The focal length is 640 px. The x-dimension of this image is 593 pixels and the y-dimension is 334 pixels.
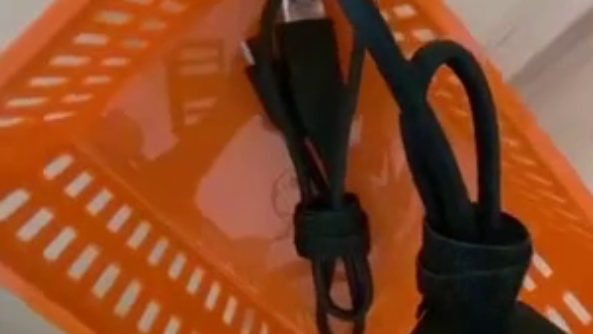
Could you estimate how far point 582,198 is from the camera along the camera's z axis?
148mm

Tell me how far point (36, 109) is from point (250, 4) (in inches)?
2.45

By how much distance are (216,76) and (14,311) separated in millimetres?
100

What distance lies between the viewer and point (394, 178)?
0.665 ft

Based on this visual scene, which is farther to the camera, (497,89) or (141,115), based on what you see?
(141,115)

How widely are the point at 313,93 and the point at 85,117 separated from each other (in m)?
0.064

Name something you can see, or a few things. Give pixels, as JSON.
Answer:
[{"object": "black cable", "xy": [453, 176]}]

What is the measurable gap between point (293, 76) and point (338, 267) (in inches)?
2.55

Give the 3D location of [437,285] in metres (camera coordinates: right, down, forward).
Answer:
(0.020, 0.017, 0.090)

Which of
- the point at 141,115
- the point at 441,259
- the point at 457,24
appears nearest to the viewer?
the point at 441,259

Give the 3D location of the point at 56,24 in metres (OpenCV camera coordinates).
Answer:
(-0.046, -0.027, 0.140)

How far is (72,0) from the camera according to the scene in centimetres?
13.9

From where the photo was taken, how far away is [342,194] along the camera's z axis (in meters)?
0.187

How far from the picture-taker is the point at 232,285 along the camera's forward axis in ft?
0.691

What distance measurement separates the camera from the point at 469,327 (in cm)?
8.8

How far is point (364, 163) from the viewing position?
20.1 centimetres

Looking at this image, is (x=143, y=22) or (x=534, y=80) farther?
(x=534, y=80)

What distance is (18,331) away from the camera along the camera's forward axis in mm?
222
